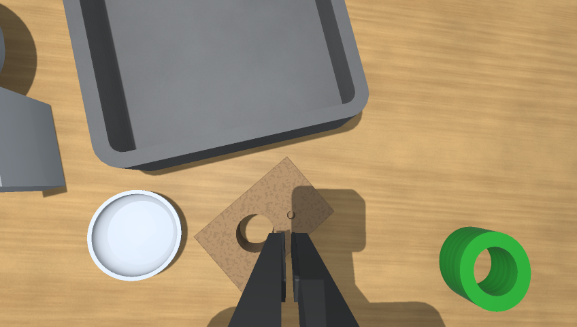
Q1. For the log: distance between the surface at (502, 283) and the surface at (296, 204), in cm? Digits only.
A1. 15.7

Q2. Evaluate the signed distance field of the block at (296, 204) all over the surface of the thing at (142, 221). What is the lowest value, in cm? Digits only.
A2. 1.1

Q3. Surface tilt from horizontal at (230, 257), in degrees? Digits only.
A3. 0

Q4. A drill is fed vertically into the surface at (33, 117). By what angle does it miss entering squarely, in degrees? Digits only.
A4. 90

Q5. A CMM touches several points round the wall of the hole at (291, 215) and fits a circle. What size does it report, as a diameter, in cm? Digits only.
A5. 0.5

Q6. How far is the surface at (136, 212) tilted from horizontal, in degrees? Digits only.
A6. 0

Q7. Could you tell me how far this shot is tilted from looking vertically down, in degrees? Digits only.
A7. 7

